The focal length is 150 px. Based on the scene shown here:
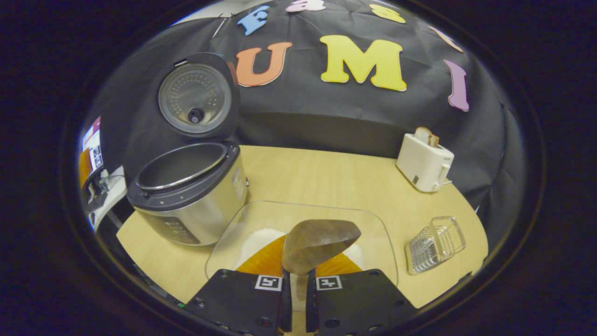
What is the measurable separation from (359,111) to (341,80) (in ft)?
0.558

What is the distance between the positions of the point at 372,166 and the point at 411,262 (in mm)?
462

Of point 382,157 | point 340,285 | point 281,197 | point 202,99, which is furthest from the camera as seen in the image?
point 382,157

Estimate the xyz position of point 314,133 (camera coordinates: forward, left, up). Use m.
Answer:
(0.681, -0.089, 0.258)

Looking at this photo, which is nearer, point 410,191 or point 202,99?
point 202,99

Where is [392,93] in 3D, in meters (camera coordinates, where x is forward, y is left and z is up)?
(0.431, -0.398, 0.414)

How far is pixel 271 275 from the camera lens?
0.078m

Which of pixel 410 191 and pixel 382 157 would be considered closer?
pixel 410 191

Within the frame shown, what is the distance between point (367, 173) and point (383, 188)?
0.344 feet

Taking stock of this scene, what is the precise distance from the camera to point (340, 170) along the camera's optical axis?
0.540 metres

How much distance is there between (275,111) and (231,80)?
480mm

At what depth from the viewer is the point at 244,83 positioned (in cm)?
61.5

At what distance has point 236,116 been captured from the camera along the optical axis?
0.985 feet

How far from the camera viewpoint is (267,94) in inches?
24.43

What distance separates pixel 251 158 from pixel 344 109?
0.465m

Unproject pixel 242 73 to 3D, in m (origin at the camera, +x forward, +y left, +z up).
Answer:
(0.583, 0.282, 0.656)

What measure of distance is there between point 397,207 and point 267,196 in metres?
0.368

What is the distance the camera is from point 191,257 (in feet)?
0.726

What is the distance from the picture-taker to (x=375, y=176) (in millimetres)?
505

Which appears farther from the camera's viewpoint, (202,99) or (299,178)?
(299,178)

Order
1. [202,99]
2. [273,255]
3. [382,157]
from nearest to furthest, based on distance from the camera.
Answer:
[273,255], [202,99], [382,157]

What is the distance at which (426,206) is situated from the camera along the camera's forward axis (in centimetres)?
34.5

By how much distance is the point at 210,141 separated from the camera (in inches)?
12.74
